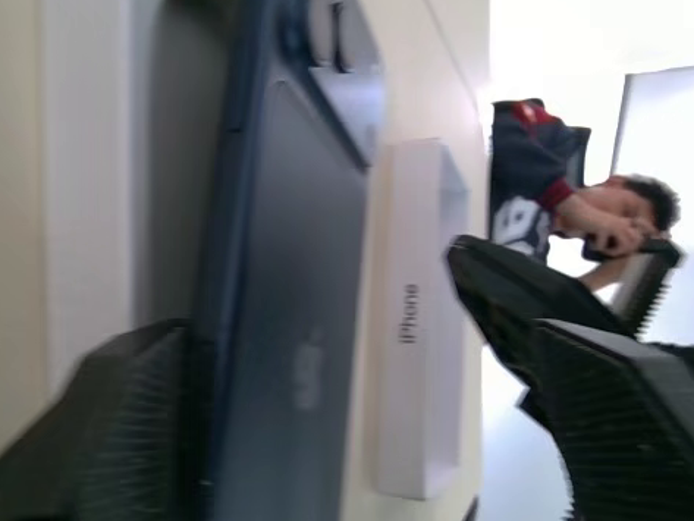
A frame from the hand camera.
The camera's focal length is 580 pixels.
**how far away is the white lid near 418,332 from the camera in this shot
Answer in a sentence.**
The image puts the white lid near 418,332 at a depth of 0.333 meters.

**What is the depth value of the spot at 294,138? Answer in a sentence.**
The range from the camera to the spot at 294,138 is 0.126 meters.

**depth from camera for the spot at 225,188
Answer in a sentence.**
From where the picture was taken, the spot at 225,188 is about 0.101 meters away.

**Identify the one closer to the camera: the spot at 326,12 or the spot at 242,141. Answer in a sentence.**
Of the spot at 326,12 and the spot at 242,141, nearest the camera position is the spot at 242,141.

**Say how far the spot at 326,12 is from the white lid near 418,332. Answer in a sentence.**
Measured point to point, the spot at 326,12 and the white lid near 418,332 are 0.223 meters apart.

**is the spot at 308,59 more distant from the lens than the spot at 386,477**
no

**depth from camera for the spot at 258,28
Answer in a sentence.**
The spot at 258,28 lies at roughly 0.109 meters from the camera.

